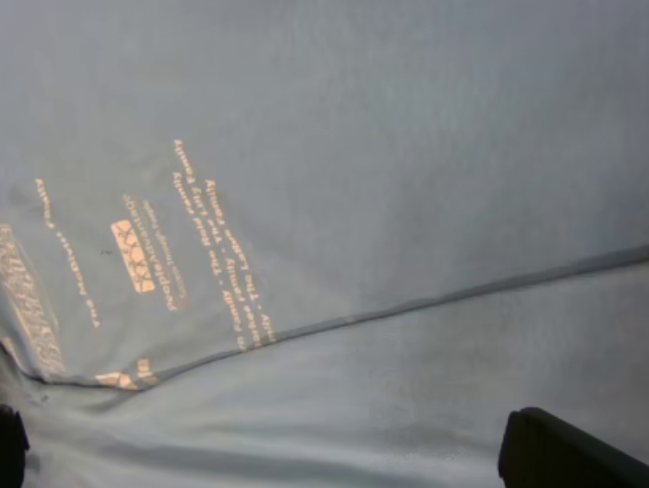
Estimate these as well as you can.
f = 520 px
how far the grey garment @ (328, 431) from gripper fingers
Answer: Estimated at 151 mm.
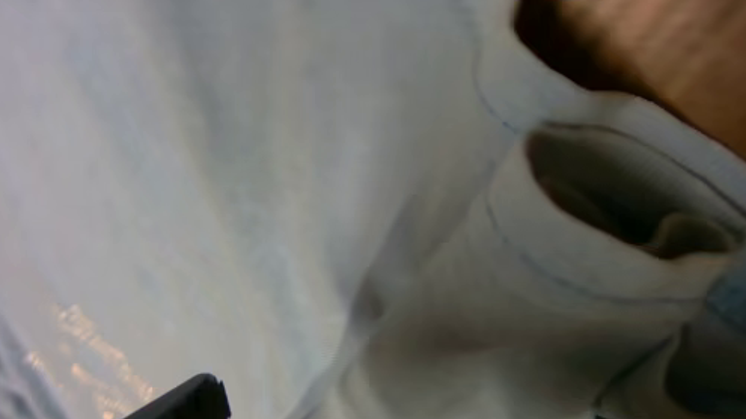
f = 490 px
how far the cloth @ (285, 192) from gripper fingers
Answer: Estimated at 60 mm.
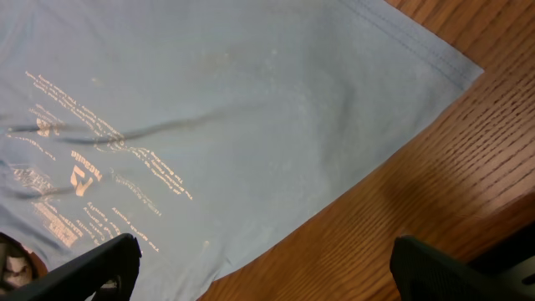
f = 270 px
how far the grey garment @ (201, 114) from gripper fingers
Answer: Estimated at 193 mm.
